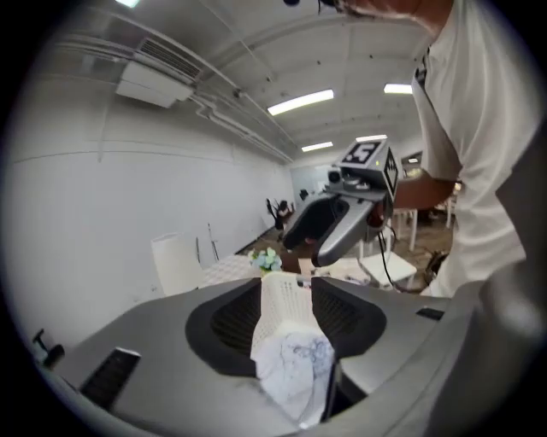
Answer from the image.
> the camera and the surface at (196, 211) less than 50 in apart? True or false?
false
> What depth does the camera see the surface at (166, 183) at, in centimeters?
137.0 cm, roughly.
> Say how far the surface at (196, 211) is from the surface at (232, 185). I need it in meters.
Looks like 0.985 m.
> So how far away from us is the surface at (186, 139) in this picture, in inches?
63.1 in from the camera.
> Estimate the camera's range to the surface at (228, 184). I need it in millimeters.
2426 mm from the camera.
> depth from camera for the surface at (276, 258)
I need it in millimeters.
Its depth is about 599 mm.
